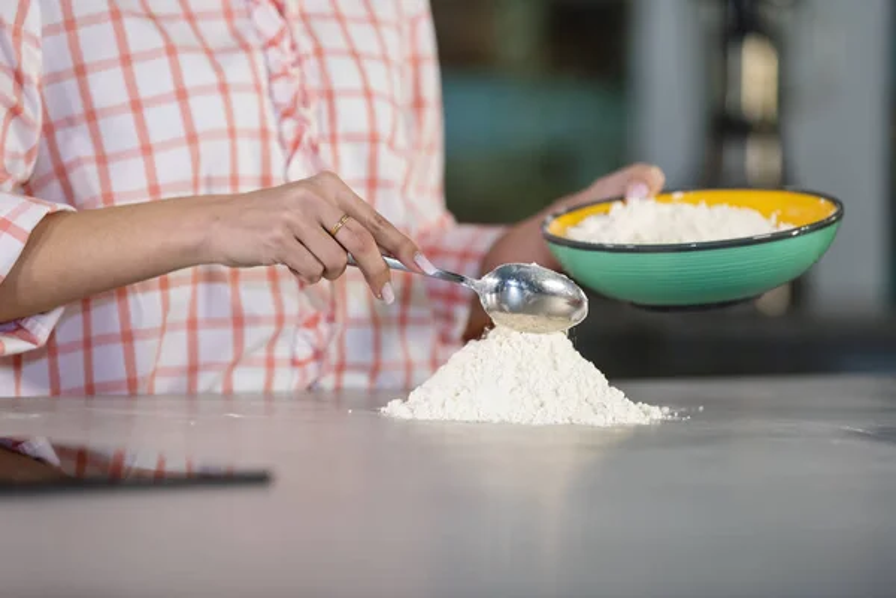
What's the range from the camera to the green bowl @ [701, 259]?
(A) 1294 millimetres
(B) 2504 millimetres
(A) 1294 millimetres
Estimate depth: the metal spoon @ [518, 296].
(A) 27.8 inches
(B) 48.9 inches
(B) 48.9 inches
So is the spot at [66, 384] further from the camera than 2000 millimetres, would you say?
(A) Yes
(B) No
(B) No
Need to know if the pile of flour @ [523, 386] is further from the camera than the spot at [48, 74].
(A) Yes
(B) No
(B) No
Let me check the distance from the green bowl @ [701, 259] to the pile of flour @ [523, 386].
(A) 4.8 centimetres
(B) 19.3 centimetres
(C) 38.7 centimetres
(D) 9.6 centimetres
(B) 19.3 centimetres
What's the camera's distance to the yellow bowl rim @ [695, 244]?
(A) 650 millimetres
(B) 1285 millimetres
(B) 1285 millimetres
